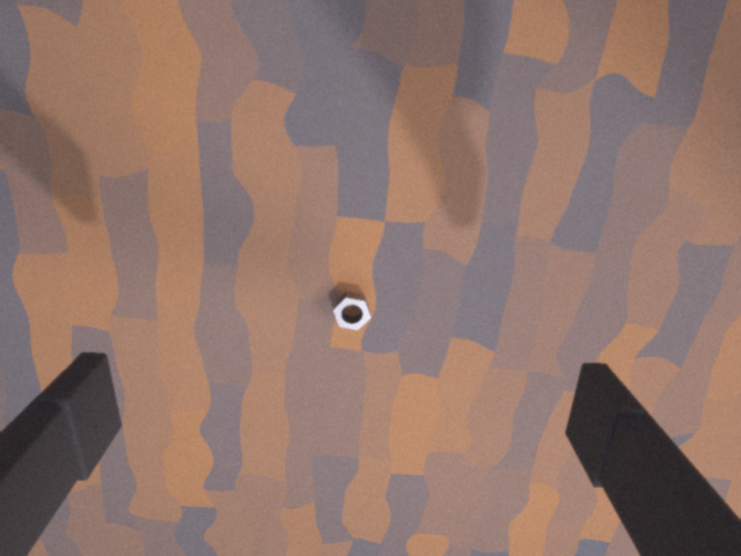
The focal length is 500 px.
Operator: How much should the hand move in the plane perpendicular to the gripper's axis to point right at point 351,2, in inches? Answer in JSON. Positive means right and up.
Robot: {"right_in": 0.0, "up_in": 3.0}
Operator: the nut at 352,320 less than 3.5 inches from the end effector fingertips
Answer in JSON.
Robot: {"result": true}
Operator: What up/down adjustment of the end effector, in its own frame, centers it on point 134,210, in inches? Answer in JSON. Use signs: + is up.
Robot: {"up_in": 1.0}
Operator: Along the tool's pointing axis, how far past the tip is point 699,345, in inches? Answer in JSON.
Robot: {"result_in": 2.0}
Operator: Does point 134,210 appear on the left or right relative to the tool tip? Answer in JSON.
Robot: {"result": "left"}
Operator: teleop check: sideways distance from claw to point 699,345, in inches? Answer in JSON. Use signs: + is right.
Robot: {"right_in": 4.4}
